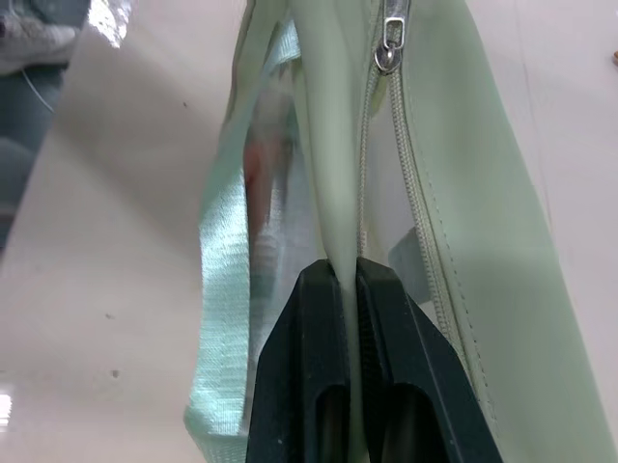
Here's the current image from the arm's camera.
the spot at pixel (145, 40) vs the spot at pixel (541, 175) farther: The spot at pixel (541, 175).
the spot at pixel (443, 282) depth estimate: 3.7 inches.
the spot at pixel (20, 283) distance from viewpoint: 8.3 inches.
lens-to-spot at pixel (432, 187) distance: 4.1 inches.
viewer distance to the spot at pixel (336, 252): 3.3 inches.
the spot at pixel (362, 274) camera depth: 3.1 inches.
